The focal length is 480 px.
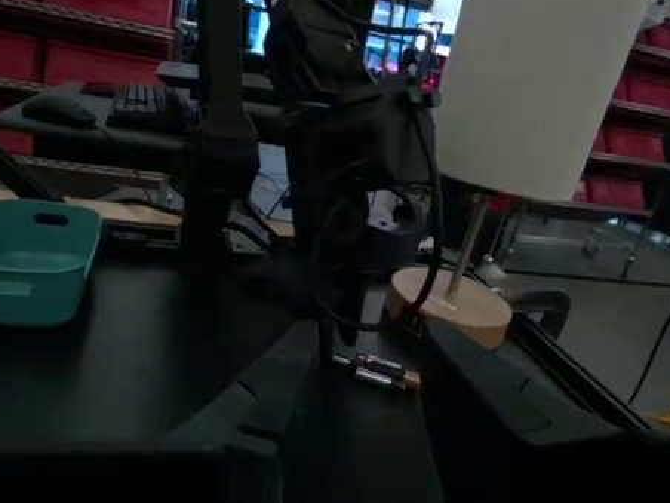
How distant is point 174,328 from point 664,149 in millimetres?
4031

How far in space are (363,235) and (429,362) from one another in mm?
302

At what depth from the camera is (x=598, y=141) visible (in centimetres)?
324.7

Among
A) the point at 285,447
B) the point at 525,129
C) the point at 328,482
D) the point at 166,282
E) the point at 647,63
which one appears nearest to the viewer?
the point at 285,447

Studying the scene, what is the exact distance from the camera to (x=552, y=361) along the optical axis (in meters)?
0.52

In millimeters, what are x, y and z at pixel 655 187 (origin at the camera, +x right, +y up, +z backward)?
(2289, 455, -3512)

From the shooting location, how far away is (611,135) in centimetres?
327.6

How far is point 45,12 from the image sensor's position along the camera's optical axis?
6.361ft

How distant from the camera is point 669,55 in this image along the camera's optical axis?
10.055ft

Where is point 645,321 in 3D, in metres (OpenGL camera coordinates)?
(1.857, -0.418, -2.931)

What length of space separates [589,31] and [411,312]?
0.30 meters

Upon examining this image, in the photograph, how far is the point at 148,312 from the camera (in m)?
0.45

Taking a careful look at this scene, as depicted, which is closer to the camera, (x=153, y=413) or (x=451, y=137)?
(x=153, y=413)

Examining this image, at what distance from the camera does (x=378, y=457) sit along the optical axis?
1.131ft

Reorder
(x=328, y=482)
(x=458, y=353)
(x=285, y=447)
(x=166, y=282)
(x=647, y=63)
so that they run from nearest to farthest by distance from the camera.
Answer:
1. (x=285, y=447)
2. (x=458, y=353)
3. (x=328, y=482)
4. (x=166, y=282)
5. (x=647, y=63)

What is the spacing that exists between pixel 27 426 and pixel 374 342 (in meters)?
0.31

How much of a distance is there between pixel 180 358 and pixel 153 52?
7.369 ft

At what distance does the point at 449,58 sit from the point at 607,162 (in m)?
3.33

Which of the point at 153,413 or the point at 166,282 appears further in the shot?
the point at 166,282

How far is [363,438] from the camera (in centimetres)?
36.1

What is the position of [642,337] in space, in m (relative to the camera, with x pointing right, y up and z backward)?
(1.705, -0.478, -2.715)

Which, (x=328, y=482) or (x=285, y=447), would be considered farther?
(x=328, y=482)

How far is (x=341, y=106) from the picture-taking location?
0.35 metres
